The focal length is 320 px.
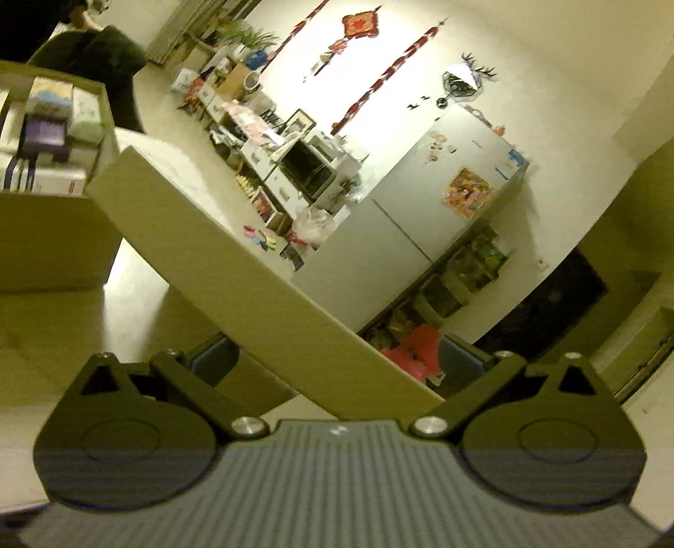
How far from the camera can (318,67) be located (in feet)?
8.447

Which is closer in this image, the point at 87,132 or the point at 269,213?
the point at 87,132

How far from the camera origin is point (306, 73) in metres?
2.641

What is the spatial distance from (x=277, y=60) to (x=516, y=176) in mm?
2738

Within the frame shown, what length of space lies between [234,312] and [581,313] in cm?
331.7

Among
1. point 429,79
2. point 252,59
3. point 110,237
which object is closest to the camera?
point 110,237

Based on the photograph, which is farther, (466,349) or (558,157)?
(558,157)

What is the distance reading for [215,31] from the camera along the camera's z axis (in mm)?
3464

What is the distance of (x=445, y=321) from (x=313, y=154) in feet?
4.853

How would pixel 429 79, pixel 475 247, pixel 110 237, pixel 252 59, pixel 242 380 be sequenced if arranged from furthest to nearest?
pixel 252 59, pixel 429 79, pixel 475 247, pixel 242 380, pixel 110 237

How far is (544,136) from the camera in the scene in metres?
1.693

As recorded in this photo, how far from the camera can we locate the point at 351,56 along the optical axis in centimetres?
241.5

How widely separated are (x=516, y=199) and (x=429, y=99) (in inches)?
39.62

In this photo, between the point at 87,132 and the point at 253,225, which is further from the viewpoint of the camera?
the point at 253,225

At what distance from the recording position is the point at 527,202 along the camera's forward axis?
5.753 ft

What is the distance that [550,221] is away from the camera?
66.57 inches

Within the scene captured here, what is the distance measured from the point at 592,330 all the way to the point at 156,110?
16.086ft

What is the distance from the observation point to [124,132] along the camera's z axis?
481 mm

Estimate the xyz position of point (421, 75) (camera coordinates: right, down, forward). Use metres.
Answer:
(0.655, -1.493, 2.125)

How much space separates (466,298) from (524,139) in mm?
1185

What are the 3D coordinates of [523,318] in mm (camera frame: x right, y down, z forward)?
(1747, 525, 2590)

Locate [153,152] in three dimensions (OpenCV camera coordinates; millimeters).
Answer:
(-368, -220, 520)

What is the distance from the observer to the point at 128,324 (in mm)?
257
